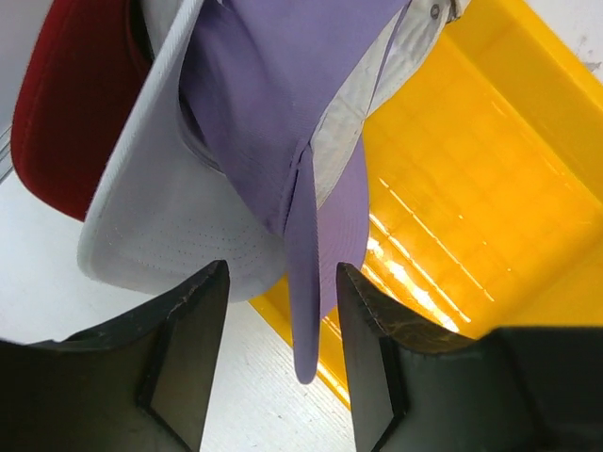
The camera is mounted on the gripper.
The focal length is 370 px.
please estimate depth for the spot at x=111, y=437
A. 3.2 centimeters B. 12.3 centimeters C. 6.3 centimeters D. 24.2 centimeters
C.
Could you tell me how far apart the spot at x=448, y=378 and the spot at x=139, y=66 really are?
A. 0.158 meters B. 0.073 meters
A.
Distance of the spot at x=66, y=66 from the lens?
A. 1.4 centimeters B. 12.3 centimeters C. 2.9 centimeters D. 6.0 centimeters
B.
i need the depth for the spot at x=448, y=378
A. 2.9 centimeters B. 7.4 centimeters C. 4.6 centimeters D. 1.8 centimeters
C.
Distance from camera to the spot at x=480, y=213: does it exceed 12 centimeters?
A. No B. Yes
B.
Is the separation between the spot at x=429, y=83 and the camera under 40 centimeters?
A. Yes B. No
A.
